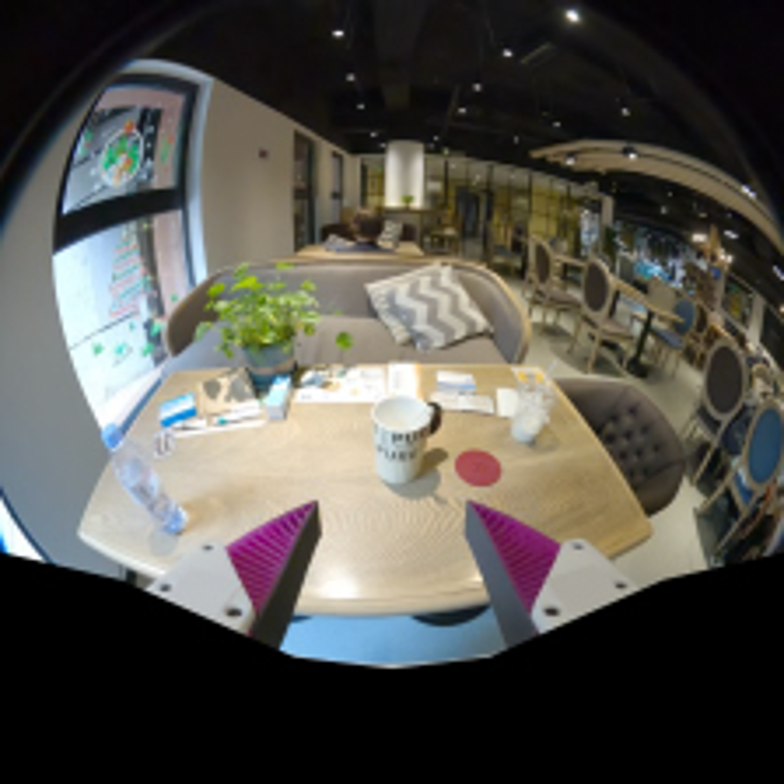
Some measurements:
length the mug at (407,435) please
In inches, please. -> 5.2 inches.
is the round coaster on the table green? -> no, the round coaster is red.
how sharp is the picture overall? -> a bit soft and low-res
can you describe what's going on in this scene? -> a gripper with two purple-and-grey fingers is facing a wooden table in what looks like a cafe. the table has a mug, a potted plant, a plastic bottle, a clear glass and some papers on it. behind it are a grey sofa with a zigzag cushion and more tables and chairs under a dark ceiling with small spotlights.
